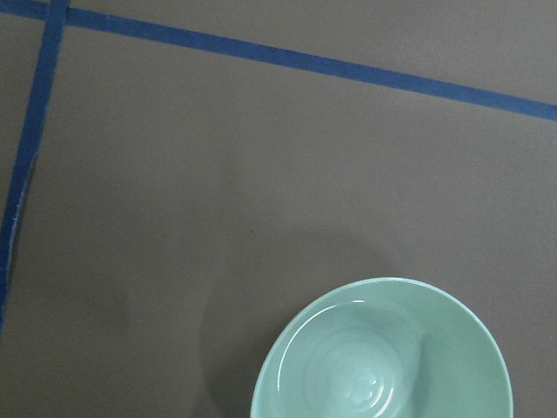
camera-to-surface at (359, 381) distance (cm) ... 21.8
the surface at (350, 405) depth value (cm) ... 21.7
nearer of the surface at (56, 43) and the surface at (544, 91) ... surface at (56, 43)
dist the surface at (359, 381) to the surface at (544, 91) (cm) ... 20.8
the surface at (480, 14) depth (cm) ... 24.8
d(the surface at (420, 100), the surface at (350, 405)) (cm) ... 17.6
